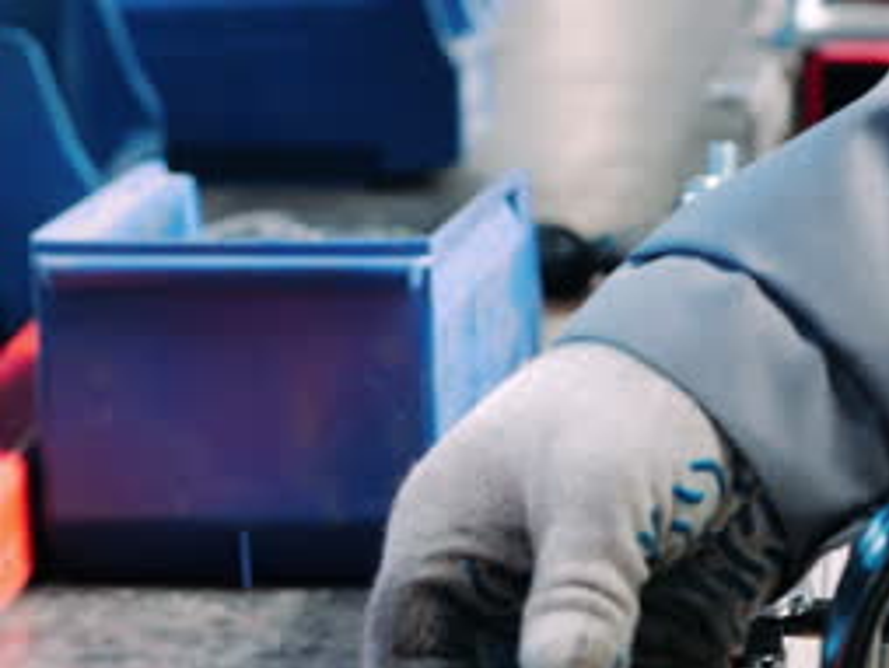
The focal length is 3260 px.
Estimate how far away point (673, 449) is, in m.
0.930
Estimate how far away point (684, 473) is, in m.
0.933
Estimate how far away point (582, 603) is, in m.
0.881
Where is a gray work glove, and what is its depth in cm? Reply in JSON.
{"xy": [575, 536], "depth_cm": 89.4}
